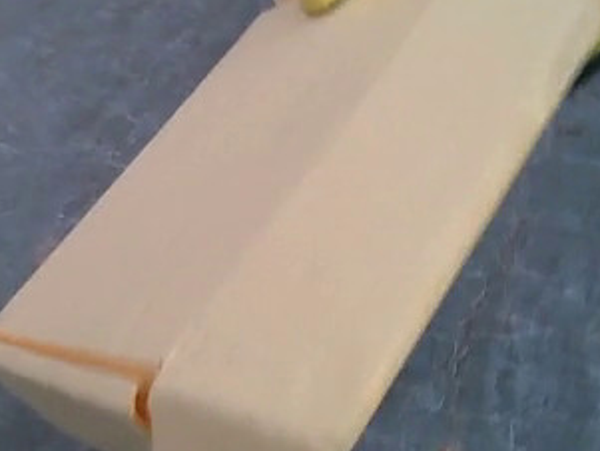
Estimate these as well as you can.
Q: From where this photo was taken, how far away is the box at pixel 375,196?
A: About 12.8 cm.
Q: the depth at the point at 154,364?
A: Close to 12.5 cm.
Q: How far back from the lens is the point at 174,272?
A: That's 14.5 cm.
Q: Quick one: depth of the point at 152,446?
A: 11.5 cm, roughly.
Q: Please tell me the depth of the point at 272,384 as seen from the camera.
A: Roughly 10.6 cm.
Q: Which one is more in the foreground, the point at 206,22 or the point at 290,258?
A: I'd say the point at 290,258.
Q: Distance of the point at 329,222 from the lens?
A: I'd say 12.8 cm.
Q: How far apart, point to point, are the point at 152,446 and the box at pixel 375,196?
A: roughly 5.2 cm
